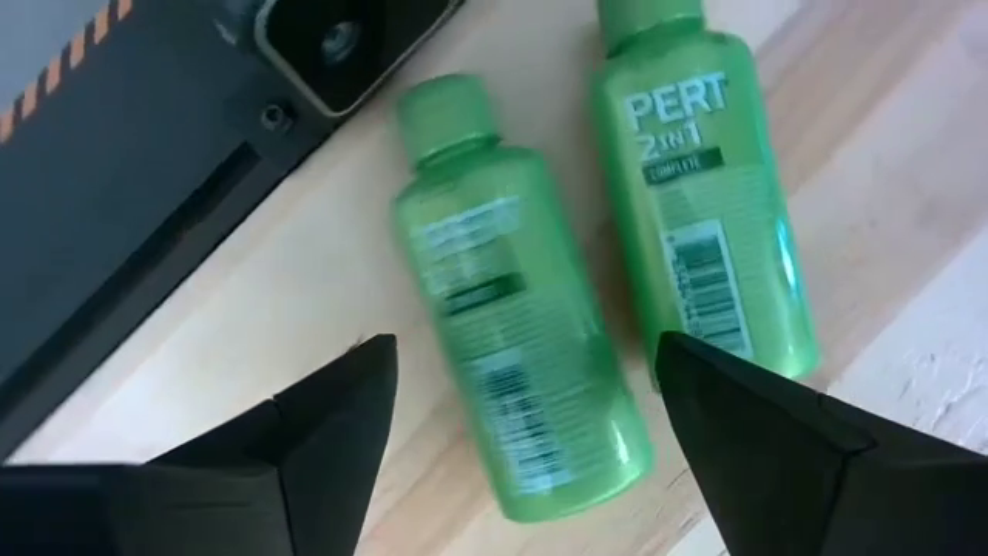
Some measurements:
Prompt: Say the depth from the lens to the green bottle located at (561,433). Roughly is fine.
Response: Its depth is about 4 inches.

